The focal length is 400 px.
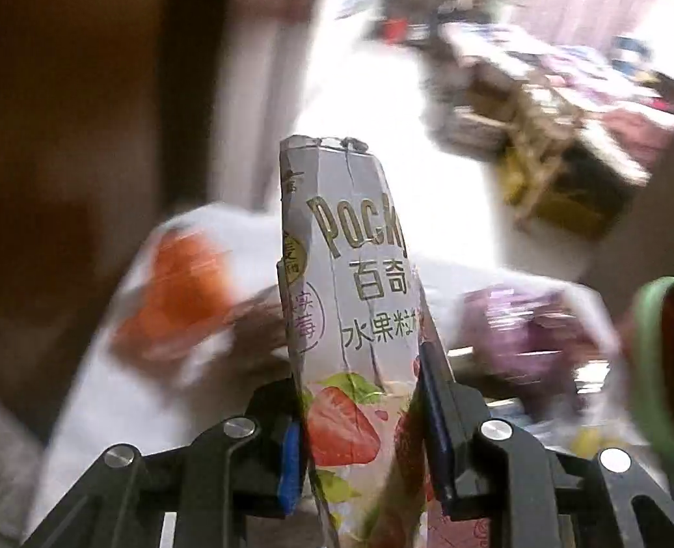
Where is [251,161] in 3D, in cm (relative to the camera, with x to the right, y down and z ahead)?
(-13.9, -17.8, 61.4)

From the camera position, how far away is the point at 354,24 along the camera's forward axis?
2.256 m

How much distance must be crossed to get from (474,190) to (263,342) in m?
1.461

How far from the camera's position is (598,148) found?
109.7 centimetres

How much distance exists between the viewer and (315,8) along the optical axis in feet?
2.593

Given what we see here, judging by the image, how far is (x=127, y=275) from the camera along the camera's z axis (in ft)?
1.123

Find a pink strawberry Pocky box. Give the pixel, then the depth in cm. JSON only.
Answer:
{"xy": [352, 313], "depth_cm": 9.3}

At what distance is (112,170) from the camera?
275 mm

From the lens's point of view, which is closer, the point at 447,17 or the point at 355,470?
the point at 355,470

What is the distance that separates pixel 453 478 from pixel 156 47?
351 millimetres

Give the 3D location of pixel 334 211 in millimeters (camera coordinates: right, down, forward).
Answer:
(-1, -16, 99)

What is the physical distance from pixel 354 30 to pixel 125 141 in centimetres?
258.7

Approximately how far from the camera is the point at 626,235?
2.778 ft

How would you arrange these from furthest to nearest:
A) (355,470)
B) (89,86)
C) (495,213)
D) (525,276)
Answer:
1. (495,213)
2. (525,276)
3. (89,86)
4. (355,470)

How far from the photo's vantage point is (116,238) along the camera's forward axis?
310mm

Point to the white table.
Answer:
[121, 437]

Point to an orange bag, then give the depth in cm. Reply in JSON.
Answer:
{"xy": [174, 300], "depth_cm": 27.2}

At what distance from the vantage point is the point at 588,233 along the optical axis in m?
1.473

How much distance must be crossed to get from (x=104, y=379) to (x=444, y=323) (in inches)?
11.56

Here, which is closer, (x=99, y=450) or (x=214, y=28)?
(x=99, y=450)
